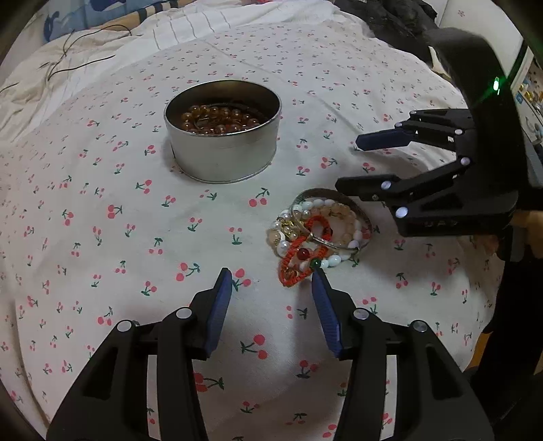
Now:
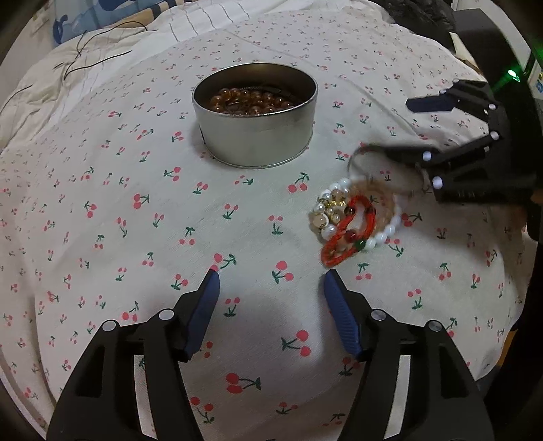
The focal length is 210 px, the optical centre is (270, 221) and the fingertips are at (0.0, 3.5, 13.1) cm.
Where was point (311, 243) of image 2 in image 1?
[268, 254]
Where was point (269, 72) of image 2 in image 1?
[238, 90]
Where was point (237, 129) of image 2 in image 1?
[203, 147]
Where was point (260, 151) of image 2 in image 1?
[224, 168]
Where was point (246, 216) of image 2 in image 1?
[209, 228]
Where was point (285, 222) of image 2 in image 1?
[244, 233]
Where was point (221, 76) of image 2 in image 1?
[193, 92]
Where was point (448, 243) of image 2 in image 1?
[406, 254]
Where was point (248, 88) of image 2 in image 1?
[218, 104]
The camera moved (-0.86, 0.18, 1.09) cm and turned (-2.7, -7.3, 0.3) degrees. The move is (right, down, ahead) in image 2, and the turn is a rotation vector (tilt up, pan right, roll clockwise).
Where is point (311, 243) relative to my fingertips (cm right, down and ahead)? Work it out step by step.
Same point in image 1: (268, 254)
Lens distortion: too large to triangulate
Estimated depth ~ 12.6 cm
Right of the camera ~ 2.6 cm
Down from the camera ~ 1.4 cm
From the fingertips = (right, down, depth) - fingertips = (2.6, 1.4, 12.6) - (0.0, 3.5, 13.1) = (2.6, -2.1, -0.5) cm
Is that point where the fingertips would close? no
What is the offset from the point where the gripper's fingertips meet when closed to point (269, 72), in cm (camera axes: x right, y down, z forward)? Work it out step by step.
Same point in image 1: (238, 90)
Lens distortion: too large to triangulate
Estimated depth ~ 16.1 cm
Right of the camera ~ -0.1 cm
Down from the camera ~ -14.0 cm
From the fingertips = (right, down, depth) - fingertips = (-0.1, -14.0, 16.1) - (0.0, 3.5, 13.1) = (-0.1, -17.5, 3.0) cm
Is that point where the fingertips would close? no
